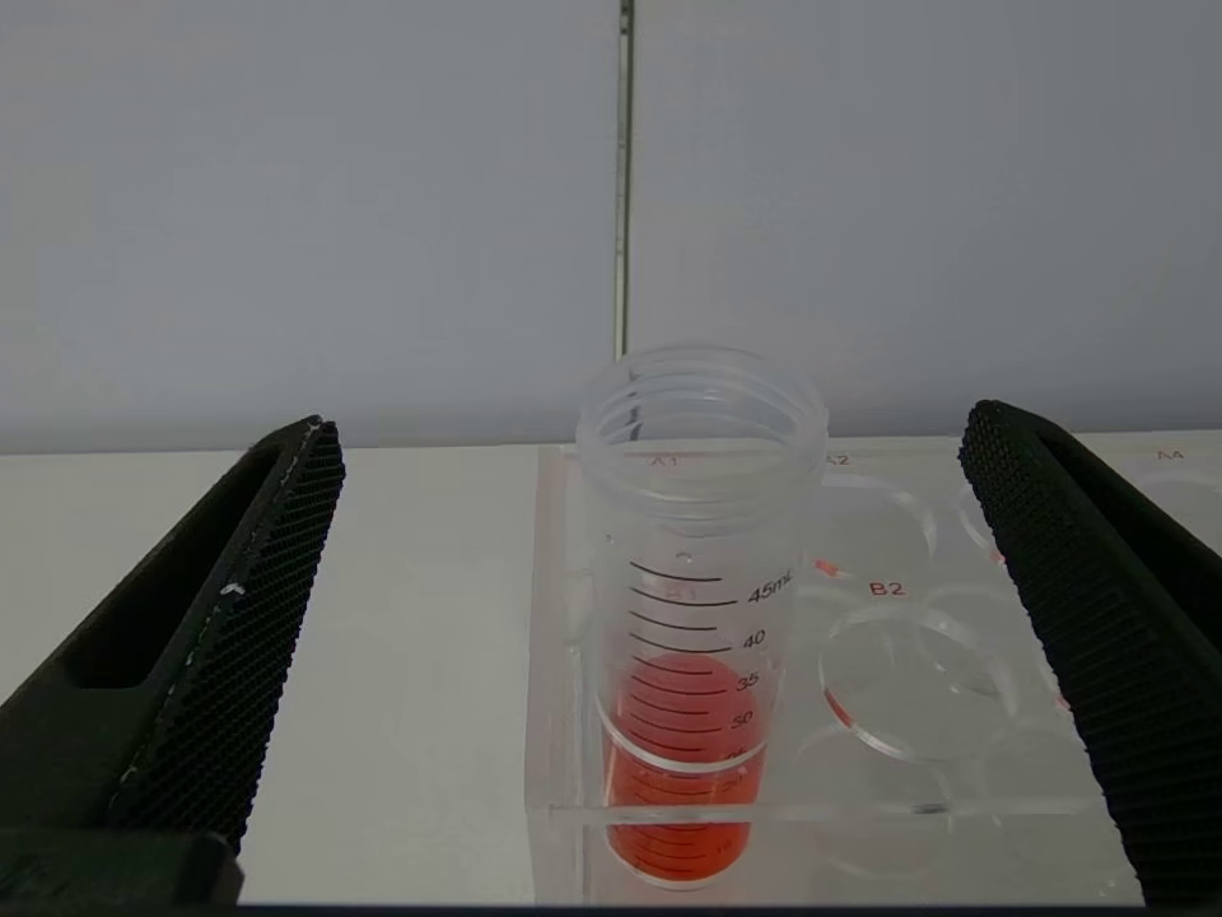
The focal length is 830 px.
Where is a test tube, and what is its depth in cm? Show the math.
Location: (680, 666)
Edge pixels: (592, 576), (798, 576)
Size in pixels = 798 - 592 = 206 px
Actual size ≈ 2.6 cm
Depth = focal length · actual size / size in pixels = 830 · 2.6 / 206 = 10.5 cm
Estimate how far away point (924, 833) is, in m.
0.178
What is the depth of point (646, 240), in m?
0.260
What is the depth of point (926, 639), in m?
0.217
